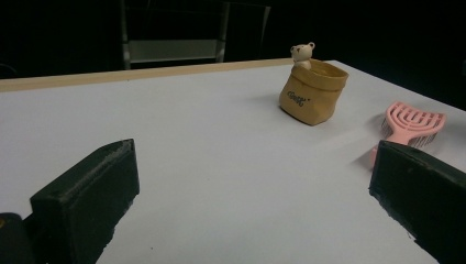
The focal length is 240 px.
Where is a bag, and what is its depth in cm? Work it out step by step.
Pixel: (312, 91)
Opposite edges: (290, 75), (339, 96)
Size in the image = sqrt((339 - 290)^2 + (96 - 75)^2) = 53 px
True size ≈ 7.4 cm
Distance from the camera = focal length * true size / size in the image = 240 * 7.4 / 53 = 33.5 cm
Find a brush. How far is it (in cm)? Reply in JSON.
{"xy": [411, 124], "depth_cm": 34.2}
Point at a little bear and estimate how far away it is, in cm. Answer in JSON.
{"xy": [302, 53], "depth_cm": 32.9}
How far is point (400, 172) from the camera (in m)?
0.074
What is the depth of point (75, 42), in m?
1.146
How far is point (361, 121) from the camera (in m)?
0.398
